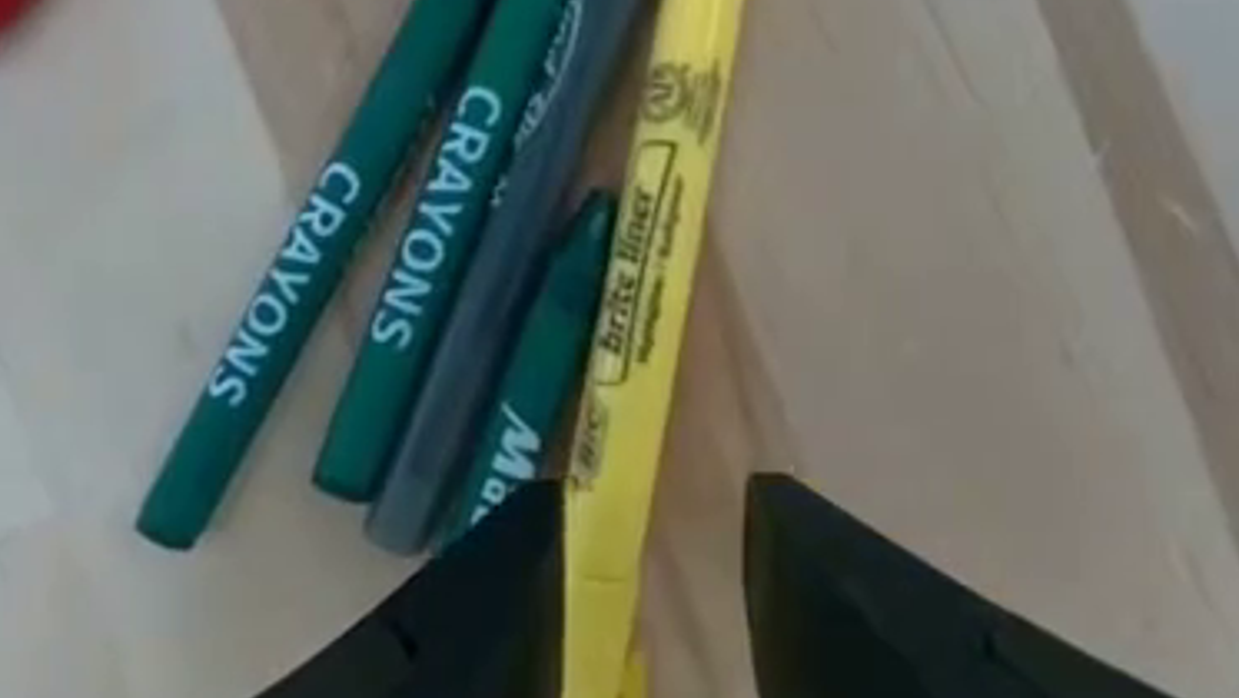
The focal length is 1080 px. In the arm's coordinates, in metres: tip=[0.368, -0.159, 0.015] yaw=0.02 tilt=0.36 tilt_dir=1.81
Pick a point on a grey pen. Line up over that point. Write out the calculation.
Grey pen: at (556, 167)
Where the gripper would land: (659, 512)
Error right in the image ≈ -0.012 m
Error up in the image ≈ 0.039 m
Image right, in the arm's axes = (cos(yaw), sin(yaw)) = (cos(0.02), sin(0.02)) = (1.000, 0.020)
Image up, in the arm's axes = (-sin(yaw), cos(yaw)) = (-0.020, 1.000)
Move = error right × image right + error up × image up = -0.012 × (1.000, 0.020) + 0.039 × (-0.020, 1.000) = (-0.013, 0.039) m
New position = tip + move = (0.368, -0.159) + (-0.013, 0.039) = (0.355, -0.120) m
Distance to move = √((-0.013)² + 0.039²) = 0.041 m
Lined up before the move (within 0.02 m)? 0.041 ≥ 0.02, so no
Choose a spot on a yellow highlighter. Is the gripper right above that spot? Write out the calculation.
Yellow highlighter: at (622, 300)
Where the gripper would land: (659, 512)
Error right in the image ≈ -0.005 m
Error up in the image ≈ 0.024 m
Image right, in the arm's axes = (cos(yaw), sin(yaw)) = (cos(0.02), sin(0.02)) = (1.000, 0.020)
Image up, in the arm's axes = (-sin(yaw), cos(yaw)) = (-0.020, 1.000)
Move = error right × image right + error up × image up = -0.005 × (1.000, 0.020) + 0.024 × (-0.020, 1.000) = (-0.005, 0.024) m
New position = tip + move = (0.368, -0.159) + (-0.005, 0.024) = (0.363, -0.135) m
Distance to move = √((-0.005)² + 0.024²) = 0.025 m
Lined up (within 0.02 m)? 0.025 ≥ 0.02, so no
